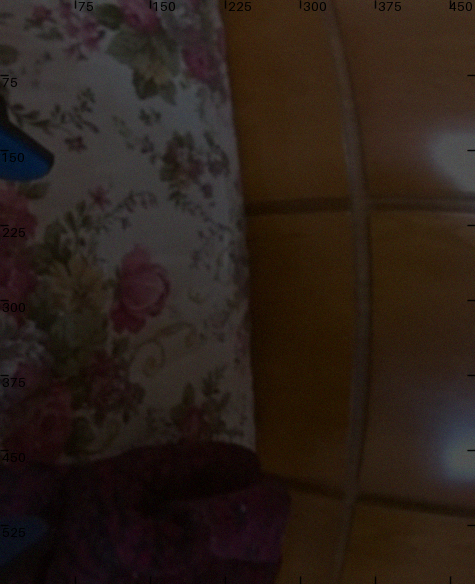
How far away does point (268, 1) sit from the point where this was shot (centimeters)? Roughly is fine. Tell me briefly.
Somewhere near 48 cm.
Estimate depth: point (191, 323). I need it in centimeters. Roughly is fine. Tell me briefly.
Looks like 37 cm.
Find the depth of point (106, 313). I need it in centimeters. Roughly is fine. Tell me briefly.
Roughly 28 cm.
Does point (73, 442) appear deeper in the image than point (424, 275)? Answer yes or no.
No.
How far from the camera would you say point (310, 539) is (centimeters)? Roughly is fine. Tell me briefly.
Roughly 55 cm.
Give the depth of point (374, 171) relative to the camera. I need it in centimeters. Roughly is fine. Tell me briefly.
Around 47 cm.
